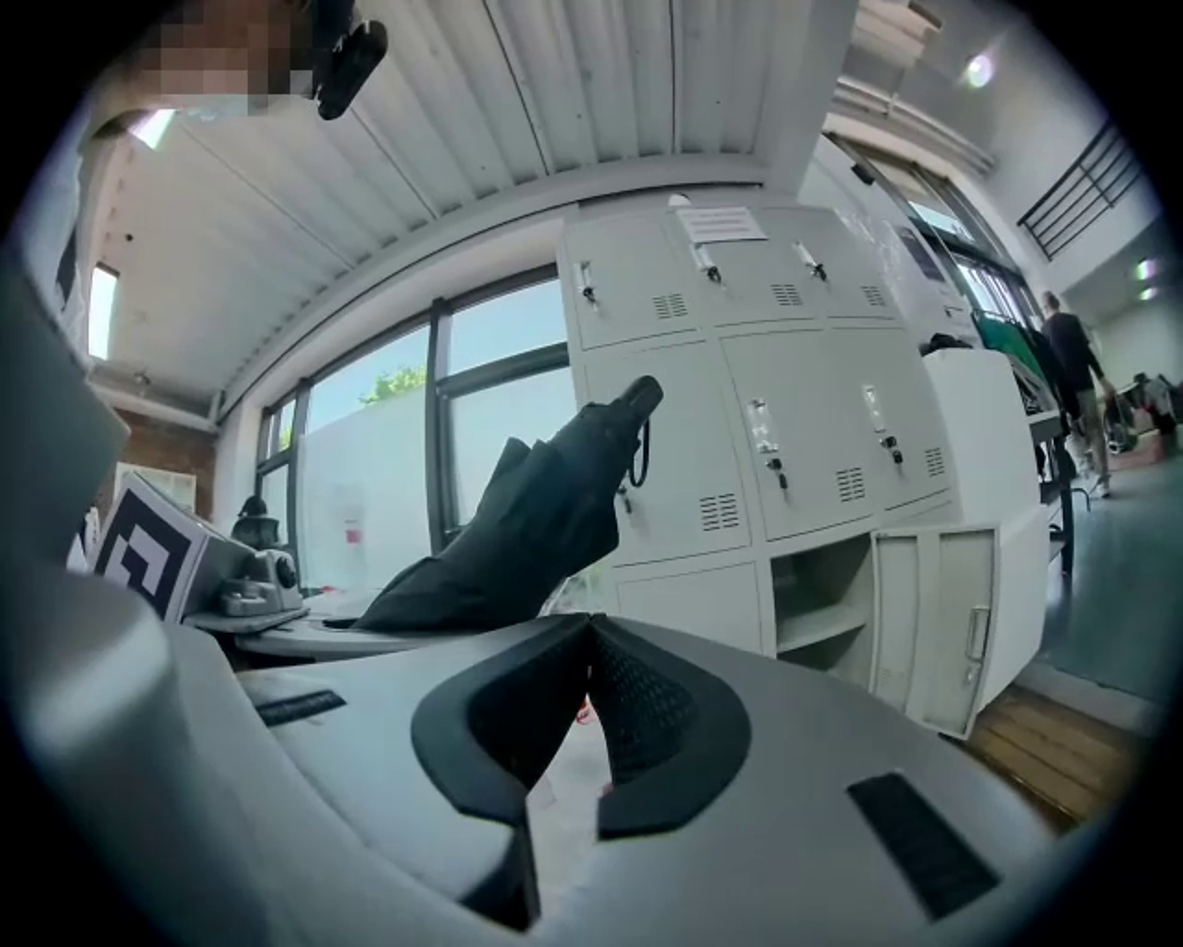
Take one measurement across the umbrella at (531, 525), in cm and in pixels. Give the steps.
Physical span ≈ 6.7 cm
Opposite edges: (487, 488), (583, 569)
Span in pixels = √((583 - 487)² + (569 - 488)²) = 126 px
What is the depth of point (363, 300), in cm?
132.3
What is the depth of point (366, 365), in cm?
164.4
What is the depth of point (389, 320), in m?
1.564
